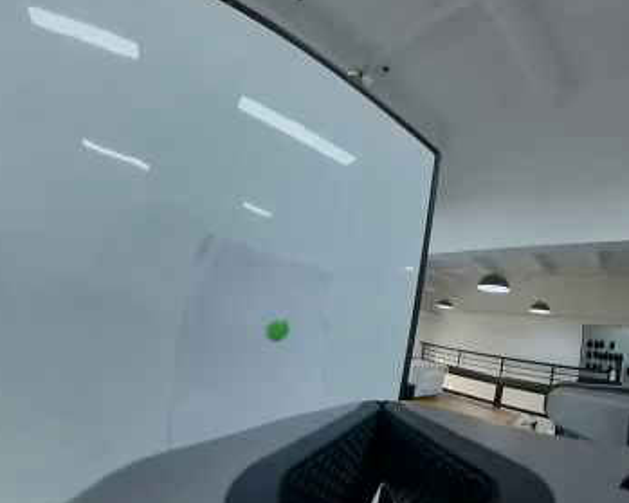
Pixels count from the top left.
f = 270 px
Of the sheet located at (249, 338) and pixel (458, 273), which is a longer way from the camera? pixel (458, 273)
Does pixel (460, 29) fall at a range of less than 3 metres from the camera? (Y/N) Y.
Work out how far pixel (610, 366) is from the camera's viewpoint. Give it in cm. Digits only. 398.1
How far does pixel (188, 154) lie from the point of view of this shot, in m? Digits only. 0.351
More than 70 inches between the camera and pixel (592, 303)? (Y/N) Y.
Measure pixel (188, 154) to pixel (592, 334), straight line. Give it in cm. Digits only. 827.1
